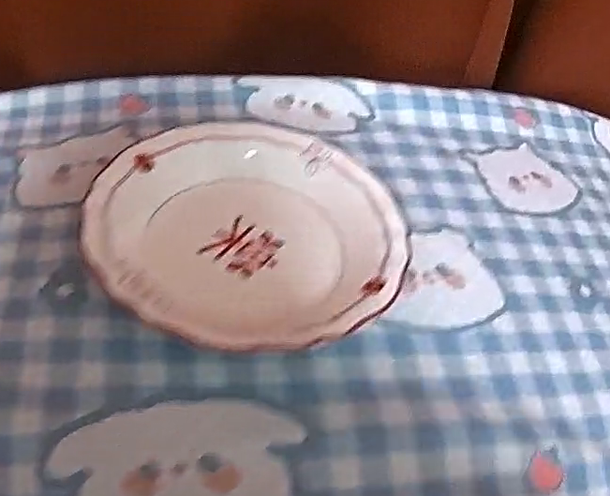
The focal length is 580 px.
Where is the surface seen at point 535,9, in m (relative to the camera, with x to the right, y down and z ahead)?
(0.223, -0.222, 0.471)

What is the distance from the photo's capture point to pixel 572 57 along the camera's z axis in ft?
1.63

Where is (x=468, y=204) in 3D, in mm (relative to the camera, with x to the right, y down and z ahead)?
(118, -34, 404)

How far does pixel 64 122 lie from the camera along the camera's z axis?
0.40 meters

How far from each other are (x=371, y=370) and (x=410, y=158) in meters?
0.19

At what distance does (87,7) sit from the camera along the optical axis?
394 mm

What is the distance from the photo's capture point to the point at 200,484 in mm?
231

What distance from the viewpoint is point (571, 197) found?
442 mm

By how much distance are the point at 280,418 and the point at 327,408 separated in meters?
0.02

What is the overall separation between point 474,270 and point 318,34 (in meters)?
0.23

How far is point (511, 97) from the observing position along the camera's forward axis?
50.0 centimetres

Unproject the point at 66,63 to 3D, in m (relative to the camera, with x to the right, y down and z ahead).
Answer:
(-0.179, -0.156, 0.423)

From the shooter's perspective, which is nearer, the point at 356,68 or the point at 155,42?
the point at 155,42

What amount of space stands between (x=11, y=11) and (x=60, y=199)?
16.9cm

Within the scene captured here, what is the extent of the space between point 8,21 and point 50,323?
0.26 meters

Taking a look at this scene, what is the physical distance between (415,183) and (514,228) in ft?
0.25

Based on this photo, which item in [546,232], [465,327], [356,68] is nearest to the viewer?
[465,327]

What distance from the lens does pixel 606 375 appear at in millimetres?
322

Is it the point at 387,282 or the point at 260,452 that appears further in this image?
the point at 387,282

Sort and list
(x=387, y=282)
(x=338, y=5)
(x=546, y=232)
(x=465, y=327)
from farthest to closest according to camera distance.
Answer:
1. (x=338, y=5)
2. (x=546, y=232)
3. (x=465, y=327)
4. (x=387, y=282)

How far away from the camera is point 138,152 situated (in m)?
0.33

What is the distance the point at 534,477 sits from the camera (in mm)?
264

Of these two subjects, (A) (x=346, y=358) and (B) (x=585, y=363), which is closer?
(A) (x=346, y=358)
